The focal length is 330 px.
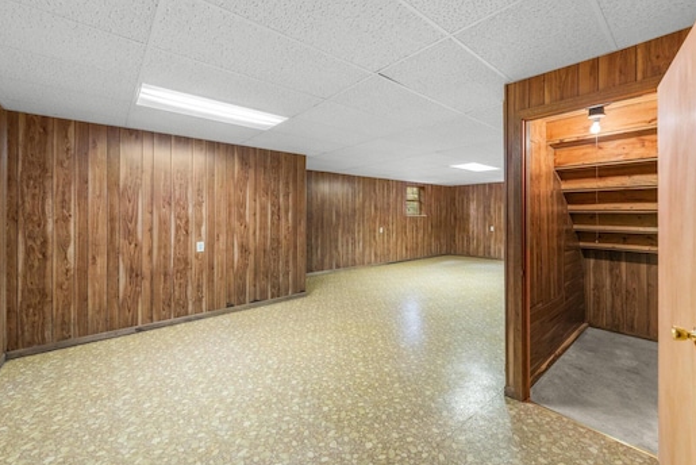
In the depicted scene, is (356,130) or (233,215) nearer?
(356,130)

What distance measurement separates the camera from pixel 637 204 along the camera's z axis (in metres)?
2.82

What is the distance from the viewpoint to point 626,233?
310cm

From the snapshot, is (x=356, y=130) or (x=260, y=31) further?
(x=356, y=130)

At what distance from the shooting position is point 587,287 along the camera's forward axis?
354 cm

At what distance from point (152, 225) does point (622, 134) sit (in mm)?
4580

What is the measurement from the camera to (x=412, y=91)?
2.27 metres

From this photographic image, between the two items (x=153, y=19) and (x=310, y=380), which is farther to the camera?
(x=310, y=380)

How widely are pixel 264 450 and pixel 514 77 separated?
105 inches

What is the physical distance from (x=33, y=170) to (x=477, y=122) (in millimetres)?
4049

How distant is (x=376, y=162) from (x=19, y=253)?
4.37 metres

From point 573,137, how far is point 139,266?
436 centimetres

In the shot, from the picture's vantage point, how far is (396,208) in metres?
8.13

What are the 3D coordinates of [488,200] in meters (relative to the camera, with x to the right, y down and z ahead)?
(3.77, -0.87, 8.41)

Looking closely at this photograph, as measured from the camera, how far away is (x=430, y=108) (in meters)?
2.64

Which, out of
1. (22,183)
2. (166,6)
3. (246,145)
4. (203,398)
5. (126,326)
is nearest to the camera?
(166,6)

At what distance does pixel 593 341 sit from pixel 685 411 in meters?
2.31

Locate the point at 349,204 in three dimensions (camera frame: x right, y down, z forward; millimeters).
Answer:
(64, -634, 7190)

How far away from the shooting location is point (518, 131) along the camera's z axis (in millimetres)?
2081

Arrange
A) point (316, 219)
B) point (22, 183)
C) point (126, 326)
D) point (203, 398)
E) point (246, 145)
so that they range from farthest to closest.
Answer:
point (316, 219) → point (246, 145) → point (126, 326) → point (22, 183) → point (203, 398)

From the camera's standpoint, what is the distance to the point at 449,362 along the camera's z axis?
270 cm

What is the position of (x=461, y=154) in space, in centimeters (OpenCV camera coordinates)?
(168, -115, 462)

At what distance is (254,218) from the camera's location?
441 cm
